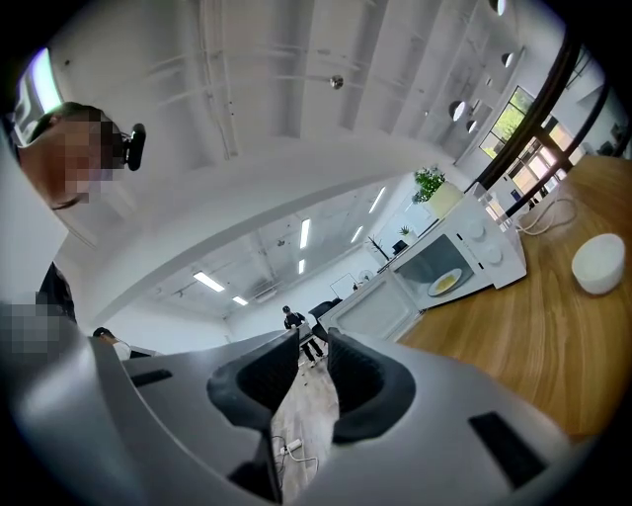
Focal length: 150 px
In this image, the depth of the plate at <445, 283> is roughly 1.5 feet.
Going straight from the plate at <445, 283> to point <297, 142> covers 9.3 feet.
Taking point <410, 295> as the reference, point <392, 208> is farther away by 14.9 feet.
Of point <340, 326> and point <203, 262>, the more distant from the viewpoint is point <203, 262>.
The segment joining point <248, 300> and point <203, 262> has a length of 9.0 feet.
